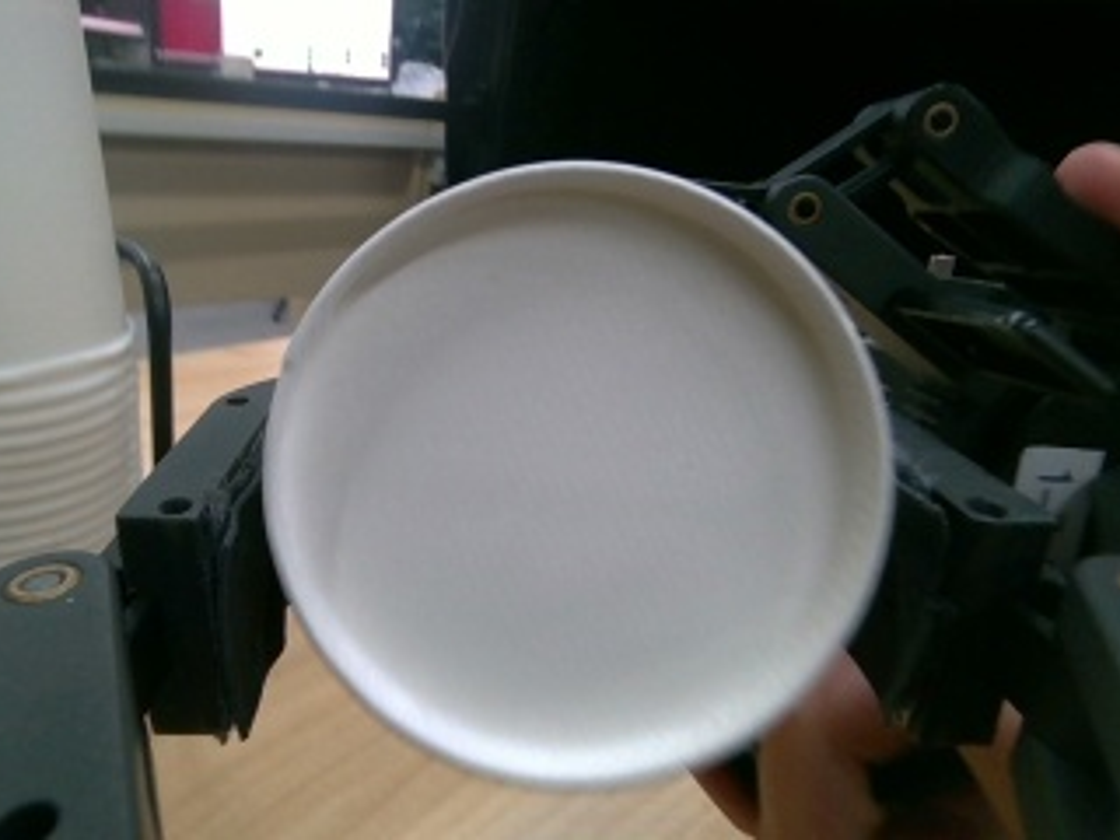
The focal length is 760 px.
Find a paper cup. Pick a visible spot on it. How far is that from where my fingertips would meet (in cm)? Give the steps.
Where the fingertips would meet: pixel (529, 434), depth ≈ 11.2 cm
Paper cup: pixel (582, 488), depth ≈ 7.8 cm
Forward = object depth - fingertip depth = 7.8 - 11.2 = -3.4 cm
Right of the fingertips ≈ 0.2 cm
Down from the fingertips ≈ 0.5 cm
Total distance = √(forward² + right² + down²) = √((-3.4)² + 0.2² + 0.5²) = 3.4 cm
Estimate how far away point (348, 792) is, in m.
0.217
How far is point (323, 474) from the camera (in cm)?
8.0
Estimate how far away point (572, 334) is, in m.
0.080
